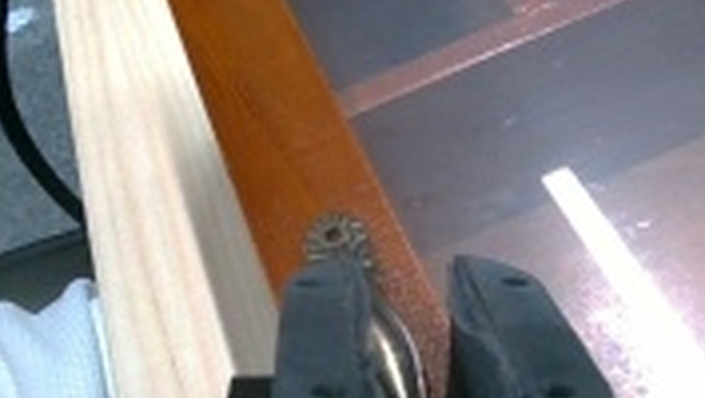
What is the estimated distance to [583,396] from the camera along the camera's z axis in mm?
75

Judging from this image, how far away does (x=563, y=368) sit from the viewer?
3.12 inches

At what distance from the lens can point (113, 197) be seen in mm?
242

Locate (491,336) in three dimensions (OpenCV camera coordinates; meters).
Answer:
(0.014, 0.014, 0.085)

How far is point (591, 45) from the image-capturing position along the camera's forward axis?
17.6cm

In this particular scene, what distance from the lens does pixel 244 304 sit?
208mm

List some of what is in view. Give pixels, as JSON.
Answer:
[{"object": "small ornate metal handle", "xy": [392, 380]}]

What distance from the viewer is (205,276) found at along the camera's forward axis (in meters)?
0.217

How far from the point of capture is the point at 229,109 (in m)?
0.165

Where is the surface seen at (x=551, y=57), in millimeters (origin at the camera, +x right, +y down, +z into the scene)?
(39, -28, 176)

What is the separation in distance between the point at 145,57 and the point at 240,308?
0.108m

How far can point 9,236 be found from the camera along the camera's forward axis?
4.048 ft
